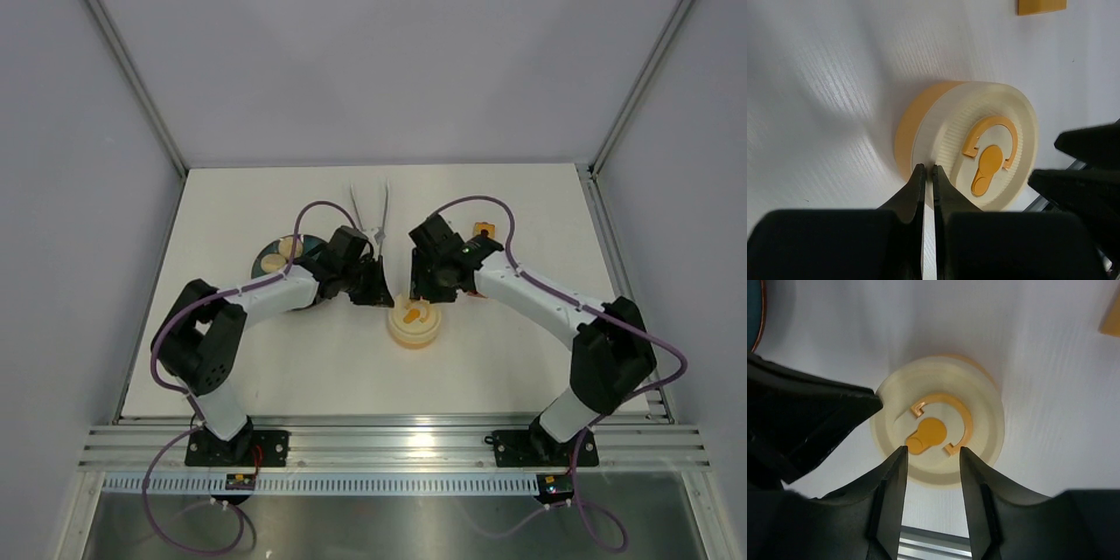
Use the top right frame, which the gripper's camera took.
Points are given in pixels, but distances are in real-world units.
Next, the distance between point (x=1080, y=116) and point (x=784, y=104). 16.4 inches
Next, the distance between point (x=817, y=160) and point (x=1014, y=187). 6.3 inches
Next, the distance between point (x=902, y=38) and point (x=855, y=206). 5.7 inches
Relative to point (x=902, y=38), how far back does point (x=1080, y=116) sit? 8.0 inches
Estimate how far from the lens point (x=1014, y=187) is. 7.7 inches
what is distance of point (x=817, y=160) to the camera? 6.6 inches
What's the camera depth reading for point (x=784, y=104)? 5.8 inches
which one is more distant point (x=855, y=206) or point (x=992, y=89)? Point (x=855, y=206)
